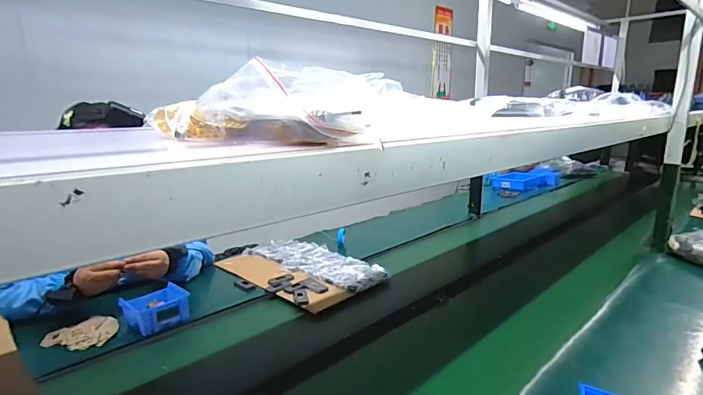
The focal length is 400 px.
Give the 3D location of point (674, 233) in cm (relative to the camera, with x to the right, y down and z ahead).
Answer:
(110.2, 12.3, 137.2)

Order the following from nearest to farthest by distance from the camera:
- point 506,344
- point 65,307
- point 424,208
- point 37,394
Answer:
point 37,394 < point 506,344 < point 65,307 < point 424,208

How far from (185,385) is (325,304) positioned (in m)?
0.391

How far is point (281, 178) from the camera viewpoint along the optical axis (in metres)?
0.300

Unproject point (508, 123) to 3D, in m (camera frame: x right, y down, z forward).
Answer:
(0.414, -0.196, 1.062)

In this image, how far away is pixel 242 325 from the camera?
1011 mm

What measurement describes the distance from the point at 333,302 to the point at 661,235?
117.7cm

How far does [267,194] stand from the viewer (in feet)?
0.969

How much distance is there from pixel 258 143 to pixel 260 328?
2.424 feet

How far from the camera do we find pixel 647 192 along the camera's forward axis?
2346 mm

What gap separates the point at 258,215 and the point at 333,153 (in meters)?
0.080

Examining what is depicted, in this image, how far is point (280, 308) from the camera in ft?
3.535

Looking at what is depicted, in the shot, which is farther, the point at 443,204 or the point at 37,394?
the point at 443,204

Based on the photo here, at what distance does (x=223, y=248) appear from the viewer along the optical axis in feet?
6.156

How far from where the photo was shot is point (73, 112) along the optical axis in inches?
44.05

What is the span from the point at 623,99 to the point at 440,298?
1076mm

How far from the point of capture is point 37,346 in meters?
0.873

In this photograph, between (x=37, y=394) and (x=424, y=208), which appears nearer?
(x=37, y=394)

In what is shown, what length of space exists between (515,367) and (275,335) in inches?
21.92

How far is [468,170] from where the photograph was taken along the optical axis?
0.481 meters

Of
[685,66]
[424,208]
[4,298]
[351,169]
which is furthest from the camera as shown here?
[424,208]

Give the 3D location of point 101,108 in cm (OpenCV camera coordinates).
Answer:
(-67.6, -24.2, 108.9)
